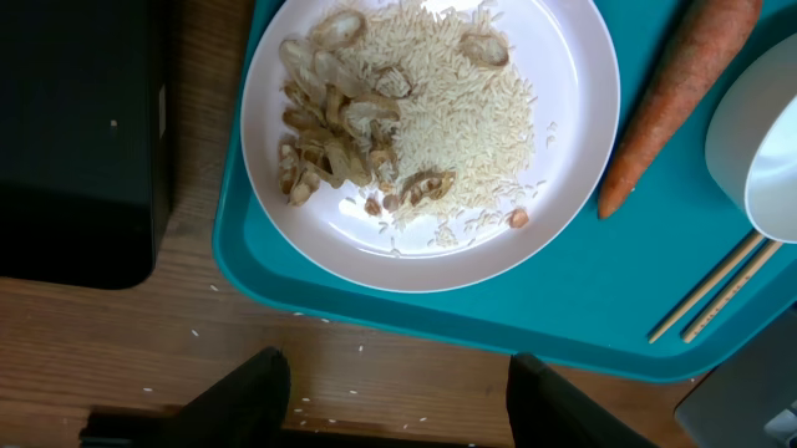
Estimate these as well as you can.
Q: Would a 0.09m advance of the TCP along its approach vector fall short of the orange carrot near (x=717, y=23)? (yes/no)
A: Yes
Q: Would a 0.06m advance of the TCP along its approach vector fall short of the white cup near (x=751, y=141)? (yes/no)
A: Yes
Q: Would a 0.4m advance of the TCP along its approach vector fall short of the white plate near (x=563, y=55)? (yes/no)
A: No
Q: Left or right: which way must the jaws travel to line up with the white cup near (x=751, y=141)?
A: Right
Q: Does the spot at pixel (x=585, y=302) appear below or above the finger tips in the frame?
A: Above
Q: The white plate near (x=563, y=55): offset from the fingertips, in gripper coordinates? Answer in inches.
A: 3.2in to the right, 2.4in up, 5.6in forward
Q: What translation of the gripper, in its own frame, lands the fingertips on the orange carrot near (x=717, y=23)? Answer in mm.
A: 141mm to the right, 75mm up, 128mm forward
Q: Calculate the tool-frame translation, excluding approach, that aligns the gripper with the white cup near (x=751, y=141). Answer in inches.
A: 6.6in to the right, 1.0in up
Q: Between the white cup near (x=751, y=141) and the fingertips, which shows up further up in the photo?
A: The white cup near (x=751, y=141)
